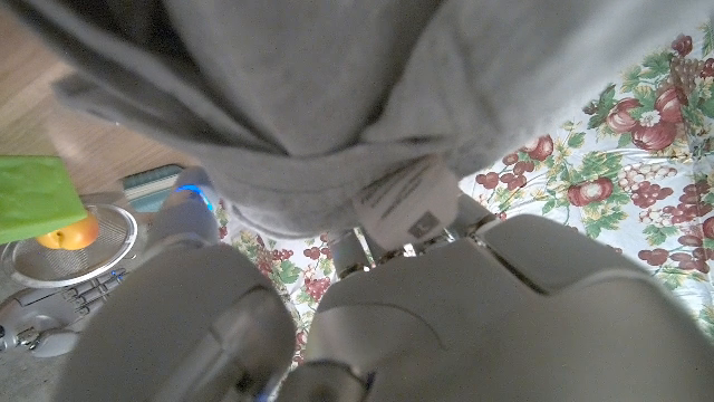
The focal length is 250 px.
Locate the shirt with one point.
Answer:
(312, 91)

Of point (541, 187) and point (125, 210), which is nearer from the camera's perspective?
point (125, 210)

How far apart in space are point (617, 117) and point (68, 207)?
1056 mm

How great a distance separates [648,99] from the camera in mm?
641

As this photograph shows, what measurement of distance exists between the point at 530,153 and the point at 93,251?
3.126 feet

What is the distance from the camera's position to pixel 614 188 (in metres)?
0.68

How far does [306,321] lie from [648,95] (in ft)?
3.80

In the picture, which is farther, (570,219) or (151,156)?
(570,219)

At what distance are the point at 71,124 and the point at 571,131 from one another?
940mm

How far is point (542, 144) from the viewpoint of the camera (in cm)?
68.3

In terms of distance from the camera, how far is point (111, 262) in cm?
38.8

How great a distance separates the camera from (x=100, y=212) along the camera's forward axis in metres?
0.35

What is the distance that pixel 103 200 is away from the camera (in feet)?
1.13

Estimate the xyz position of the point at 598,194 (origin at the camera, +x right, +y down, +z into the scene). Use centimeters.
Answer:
(66.4, -4.7, 68.3)

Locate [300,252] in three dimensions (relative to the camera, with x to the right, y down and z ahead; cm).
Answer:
(-19.8, 12.5, 85.2)

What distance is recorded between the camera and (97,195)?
1.102 ft

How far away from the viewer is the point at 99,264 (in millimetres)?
379
